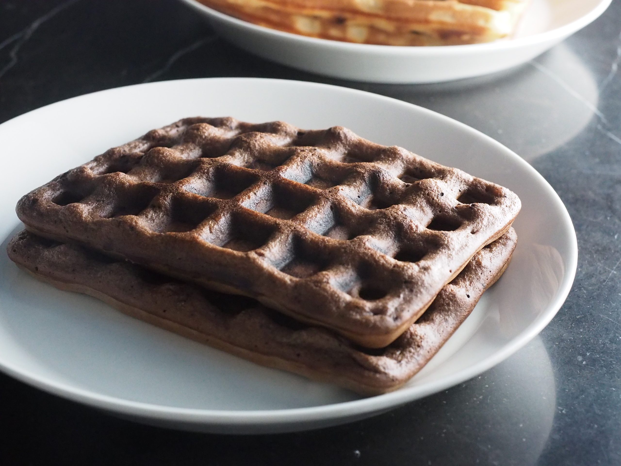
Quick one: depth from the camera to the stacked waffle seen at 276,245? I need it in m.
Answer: 0.282 m
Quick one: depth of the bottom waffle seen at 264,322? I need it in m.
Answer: 0.274 m
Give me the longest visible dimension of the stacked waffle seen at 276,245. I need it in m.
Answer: 0.147 m
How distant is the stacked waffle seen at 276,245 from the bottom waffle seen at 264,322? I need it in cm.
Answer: 2.3 cm
